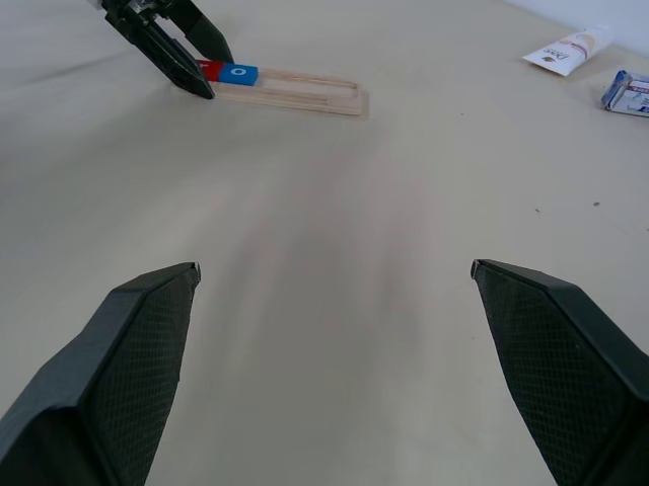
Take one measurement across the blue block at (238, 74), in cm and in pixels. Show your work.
Physical size ≈ 3.4 cm
Endpoints: (220, 72), (257, 76)
Apparent size = √((257 − 220)² + (76 − 72)²) = 37 px
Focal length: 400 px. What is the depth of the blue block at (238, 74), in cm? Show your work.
Distance from the camera = focal length × physical size ÷ apparent size = 400 × 3.4 ÷ 37 = 36.8 cm
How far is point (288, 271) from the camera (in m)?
0.216
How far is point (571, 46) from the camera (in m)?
0.443
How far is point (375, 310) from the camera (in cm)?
20.2
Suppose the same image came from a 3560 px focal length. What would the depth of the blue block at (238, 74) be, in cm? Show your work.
Distance from the camera = focal length × physical size ÷ apparent size = 3560 × 3.4 ÷ 37 = 327.1 cm
